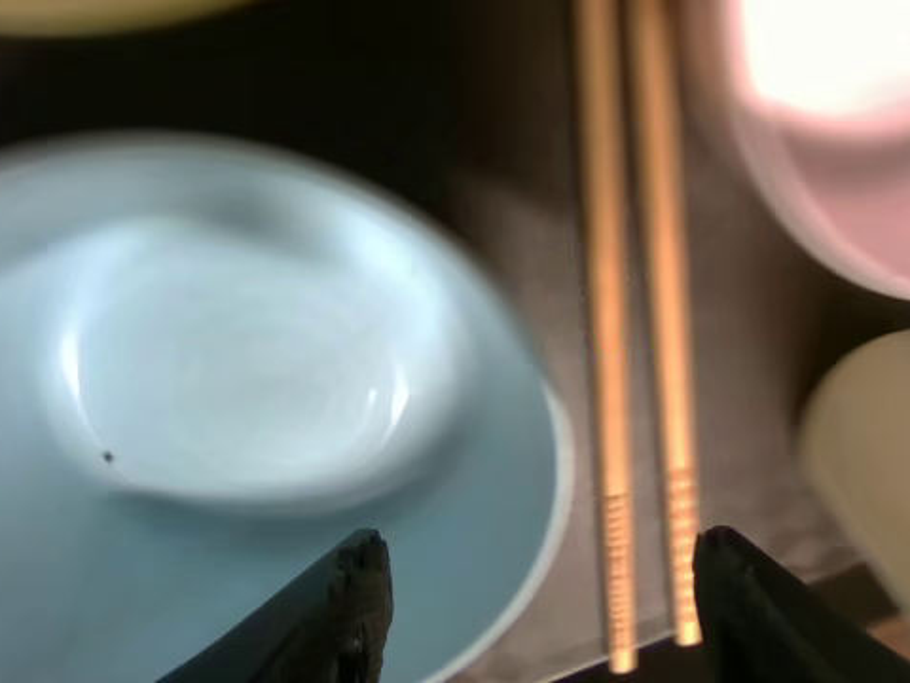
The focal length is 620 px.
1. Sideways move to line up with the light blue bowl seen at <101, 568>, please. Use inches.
Left 3.7 in
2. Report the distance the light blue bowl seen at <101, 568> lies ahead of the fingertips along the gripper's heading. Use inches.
1.0 in
